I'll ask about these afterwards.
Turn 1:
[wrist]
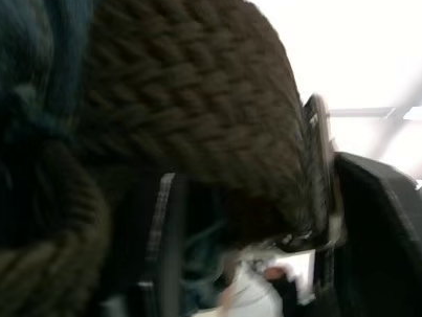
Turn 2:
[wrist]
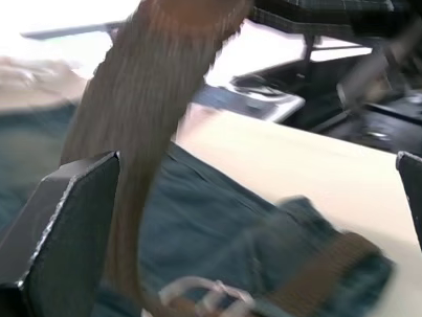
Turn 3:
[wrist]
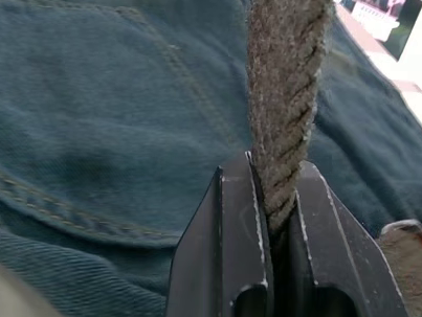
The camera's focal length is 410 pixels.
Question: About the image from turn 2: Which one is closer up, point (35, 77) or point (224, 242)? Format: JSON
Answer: {"answer": "point (224, 242)"}

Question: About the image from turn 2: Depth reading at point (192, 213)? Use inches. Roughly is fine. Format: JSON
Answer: {"answer_in": 15}

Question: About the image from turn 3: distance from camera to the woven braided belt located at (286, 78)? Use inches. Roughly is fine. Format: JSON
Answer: {"answer_in": 3}

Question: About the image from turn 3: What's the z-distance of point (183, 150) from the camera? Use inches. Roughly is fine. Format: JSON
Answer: {"answer_in": 8}

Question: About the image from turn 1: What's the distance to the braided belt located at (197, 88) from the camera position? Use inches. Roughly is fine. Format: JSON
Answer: {"answer_in": 3}

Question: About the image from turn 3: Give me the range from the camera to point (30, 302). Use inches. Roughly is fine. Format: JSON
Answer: {"answer_in": 5}

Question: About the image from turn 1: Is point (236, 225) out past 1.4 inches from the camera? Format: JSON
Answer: {"answer": true}

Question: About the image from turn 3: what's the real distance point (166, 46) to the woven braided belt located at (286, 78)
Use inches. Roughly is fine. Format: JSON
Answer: {"answer_in": 8}

